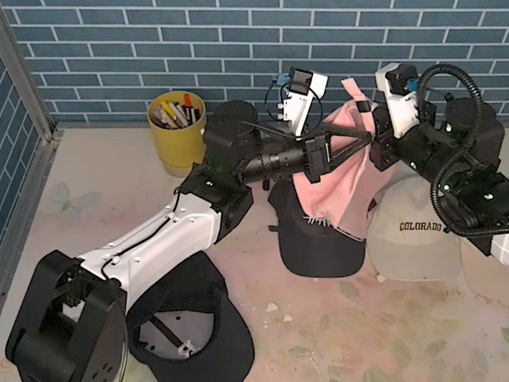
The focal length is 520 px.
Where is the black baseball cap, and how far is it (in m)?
(185, 323), 0.916 m
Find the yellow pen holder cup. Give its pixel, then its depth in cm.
(175, 135), 104.8 cm
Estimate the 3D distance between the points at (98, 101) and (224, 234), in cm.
68.8
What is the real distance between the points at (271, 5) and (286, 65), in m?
0.147
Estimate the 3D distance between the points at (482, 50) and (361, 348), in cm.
66.3
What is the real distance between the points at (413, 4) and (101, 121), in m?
0.759
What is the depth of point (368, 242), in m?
1.025
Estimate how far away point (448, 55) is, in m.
1.122
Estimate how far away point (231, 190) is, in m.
0.663
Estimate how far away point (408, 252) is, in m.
1.010
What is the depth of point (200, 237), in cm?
61.9
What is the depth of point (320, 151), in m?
0.679
